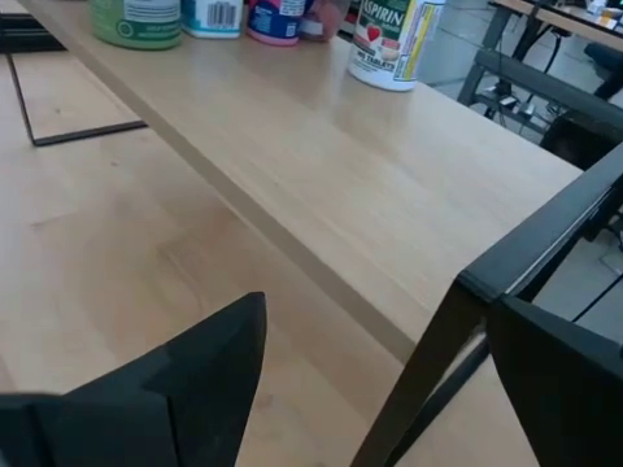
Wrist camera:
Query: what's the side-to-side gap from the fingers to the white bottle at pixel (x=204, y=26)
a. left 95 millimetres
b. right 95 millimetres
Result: a
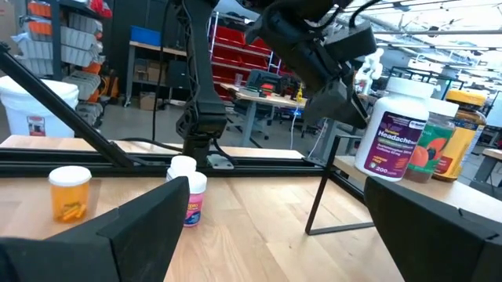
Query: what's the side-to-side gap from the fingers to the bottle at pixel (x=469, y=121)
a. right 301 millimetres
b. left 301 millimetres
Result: a
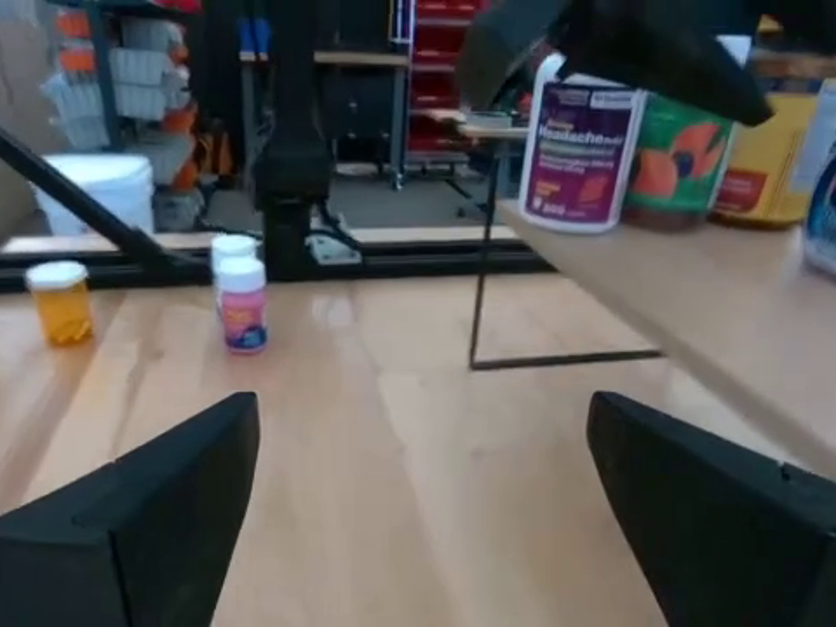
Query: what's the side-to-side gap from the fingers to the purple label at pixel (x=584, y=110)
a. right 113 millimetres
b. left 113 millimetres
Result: a
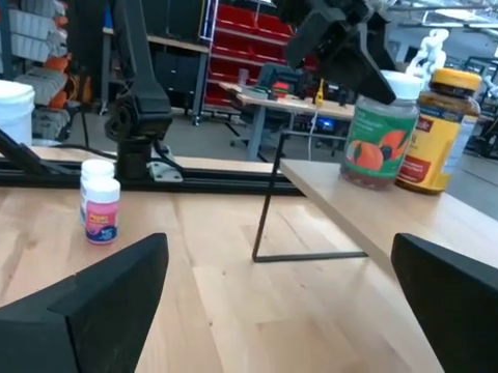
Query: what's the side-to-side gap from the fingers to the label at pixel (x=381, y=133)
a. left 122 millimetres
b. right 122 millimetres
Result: b
